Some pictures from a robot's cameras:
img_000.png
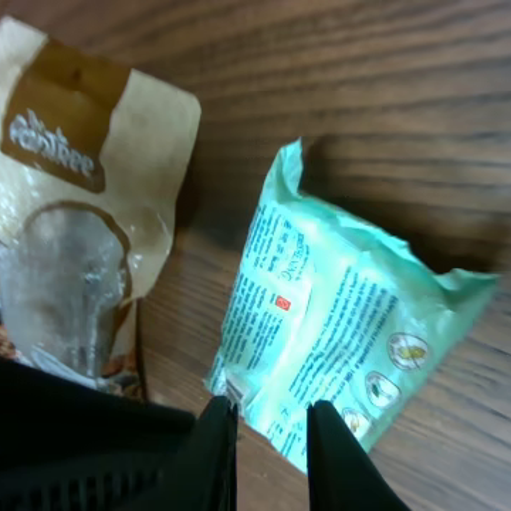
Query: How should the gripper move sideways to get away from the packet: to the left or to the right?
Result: left
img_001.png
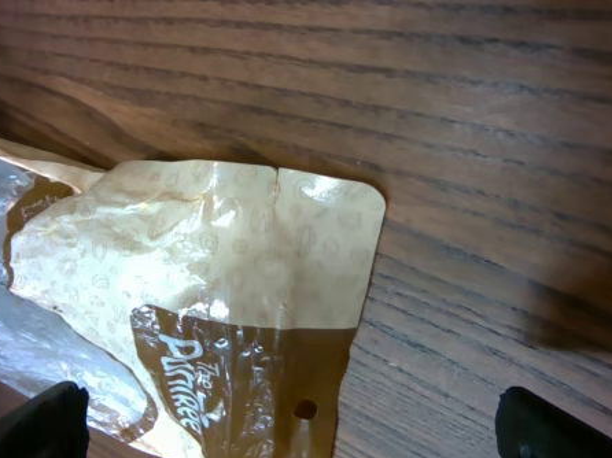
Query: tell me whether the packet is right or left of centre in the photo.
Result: left
